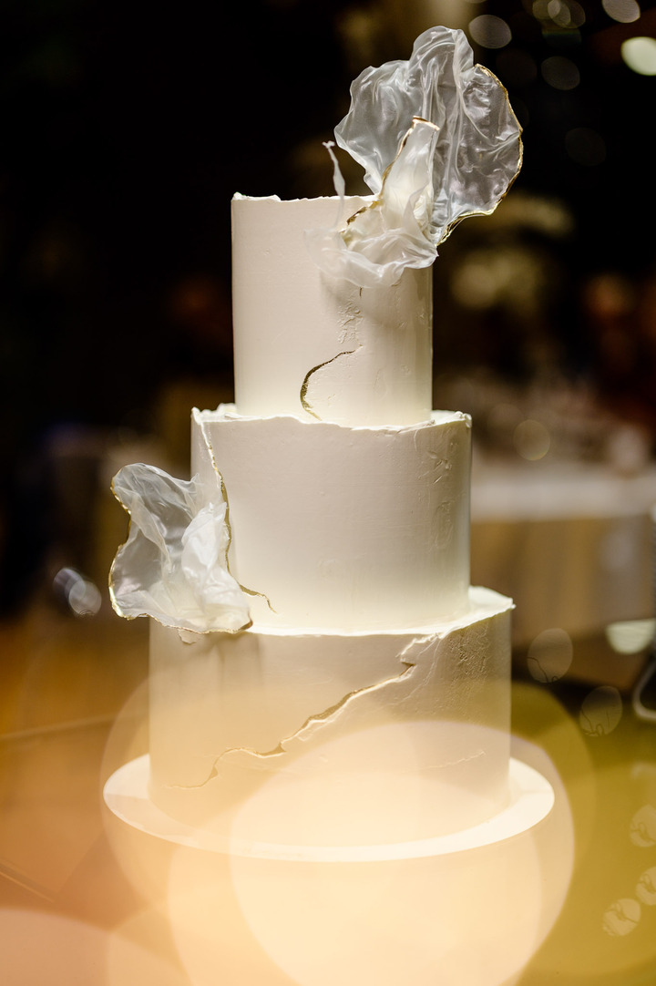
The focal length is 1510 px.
For my lab report, what is the width of the white wedding cake at x=332, y=519, in centimetres? ~24.5 centimetres.
Using depth, how far is the white wedding cake at x=332, y=519 from the middle cake tier at x=342, y=516, in centimetres? ~0.7 centimetres.
Whats the length of the round cake base at x=475, y=837
Answer in centimetres. ~30.4 centimetres.
How long would the bottom cake tier at x=335, y=726 be if I held it up to a ruler, in centimetres? ~24.6 centimetres.
Is the middle cake tier at x=342, y=516 small enough across to fit a 9 centimetres opening? No.
Width of the white sugar sail decoration at x=420, y=158 please. Answer in centimetres. ~12.4 centimetres.
Give the true size of the white sugar sail decoration at x=420, y=158 along its longest axis. Answer in centimetres. ~18.1 centimetres.
